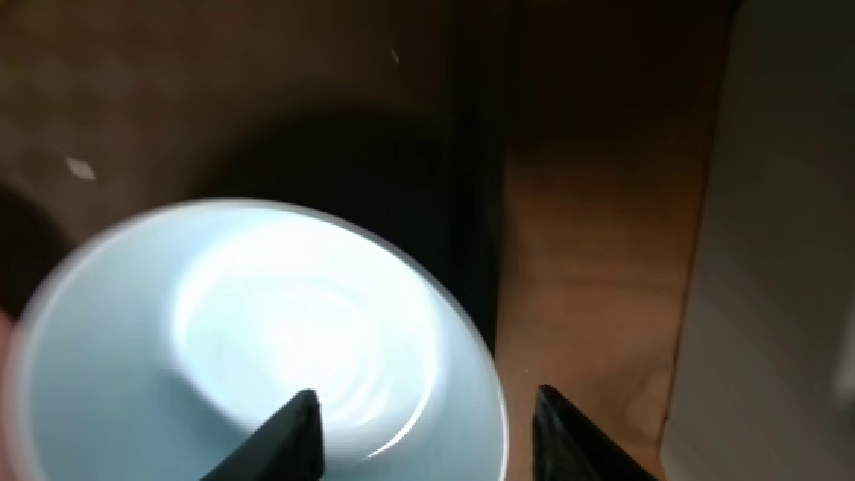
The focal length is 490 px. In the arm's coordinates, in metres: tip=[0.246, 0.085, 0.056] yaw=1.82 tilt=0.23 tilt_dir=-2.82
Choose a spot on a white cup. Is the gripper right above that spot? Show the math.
White cup: pixel (234, 304)
Spot straight below the gripper: (421, 328)
Offset right in the picture ~ -0.057 m
Offset up in the picture ~ 0.006 m
Picture right, in the arm's axes = (cos(yaw), sin(yaw)) = (cos(1.82), sin(1.82)) = (-0.247, 0.969)
Picture up, in the arm's axes = (-sin(yaw), cos(yaw)) = (-0.969, -0.247)
Move = offset right * picture right + offset up * picture up = -0.057 * (-0.247, 0.969) + 0.006 * (-0.969, -0.247) = (0.008, -0.057) m
New position = tip + move = (0.246, 0.085) + (0.008, -0.057) = (0.254, 0.028) m
Distance to move = sqrt(0.008**2 + (-0.057)**2) = 0.058 m
Lined up (within 0.02 m)? 0.058 >= 0.02, so no
